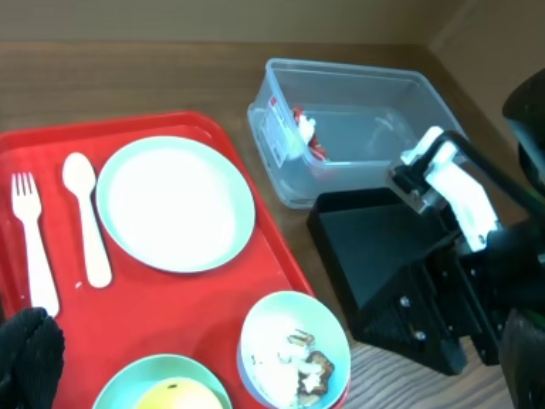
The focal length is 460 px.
[request] Out of the yellow cup at pixel column 178, row 401 and the white fork at pixel column 27, row 200, which one is the farther away?
[reply] The white fork
[request] the plate at pixel column 172, row 195, width
(Unit: centimeters)
[reply] 18.2 centimetres
[request] How far apart, point to point, are the plate at pixel column 172, row 195 and the yellow cup at pixel column 178, row 401 (centimeters)?
[reply] 24.9 centimetres
